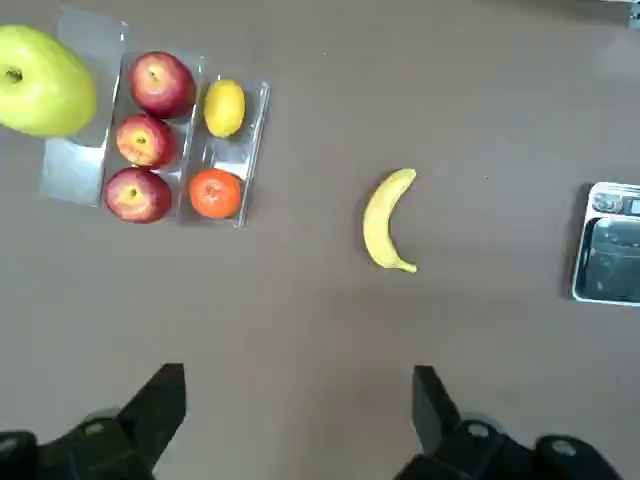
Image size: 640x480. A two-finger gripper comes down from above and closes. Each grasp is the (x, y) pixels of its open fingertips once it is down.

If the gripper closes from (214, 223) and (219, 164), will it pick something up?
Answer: Yes

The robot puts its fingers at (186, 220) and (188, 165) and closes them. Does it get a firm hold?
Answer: No

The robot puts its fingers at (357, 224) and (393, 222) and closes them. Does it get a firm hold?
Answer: Yes

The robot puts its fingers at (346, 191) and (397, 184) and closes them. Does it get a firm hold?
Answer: No

